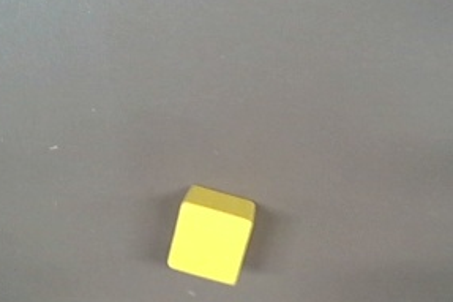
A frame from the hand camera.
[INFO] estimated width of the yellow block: 5.0 cm
